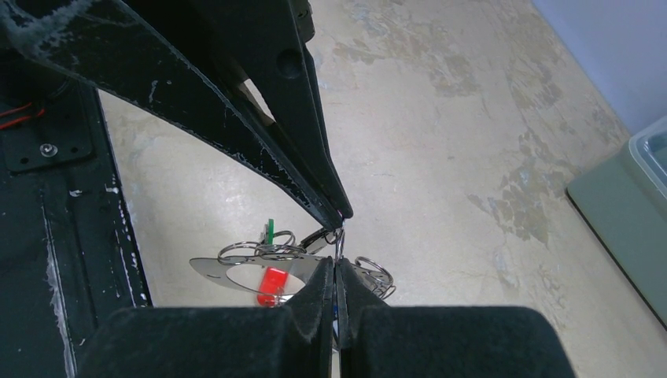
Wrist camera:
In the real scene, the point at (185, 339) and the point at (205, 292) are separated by 32.0 cm, point to point.
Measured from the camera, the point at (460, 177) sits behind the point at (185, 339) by 40.2 cm.
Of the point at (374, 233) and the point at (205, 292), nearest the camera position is the point at (205, 292).
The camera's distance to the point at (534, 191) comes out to 45.1 cm.
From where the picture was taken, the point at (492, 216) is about 42.2 cm away.
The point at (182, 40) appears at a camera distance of 8.5 cm.
